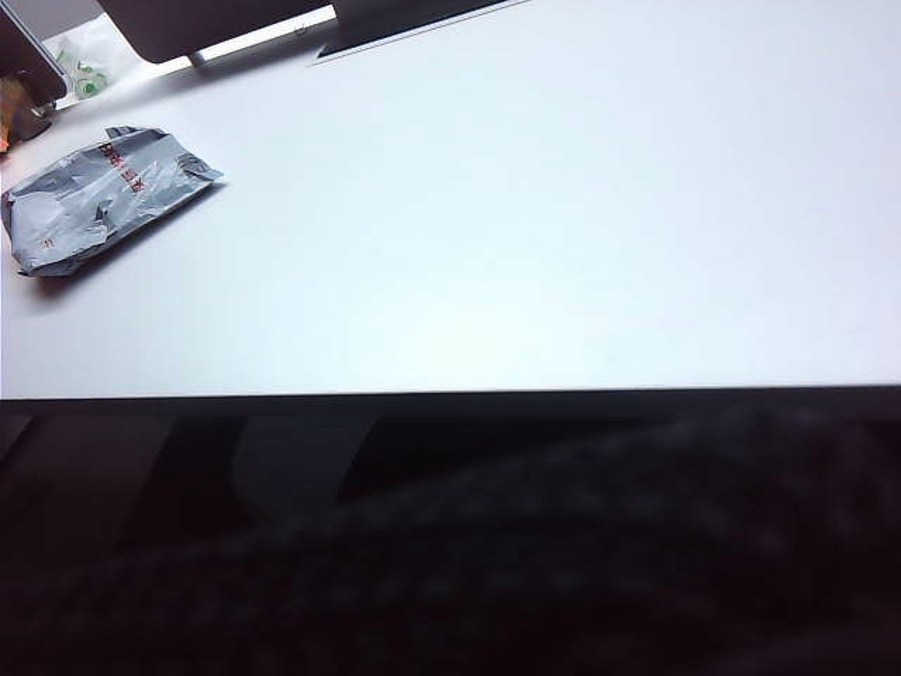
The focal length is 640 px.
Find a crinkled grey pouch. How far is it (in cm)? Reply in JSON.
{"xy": [99, 197], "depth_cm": 72.0}
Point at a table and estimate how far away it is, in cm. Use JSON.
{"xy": [563, 197], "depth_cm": 46.1}
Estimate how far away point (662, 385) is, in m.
0.320
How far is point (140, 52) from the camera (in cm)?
115.4
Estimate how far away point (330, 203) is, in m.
0.590
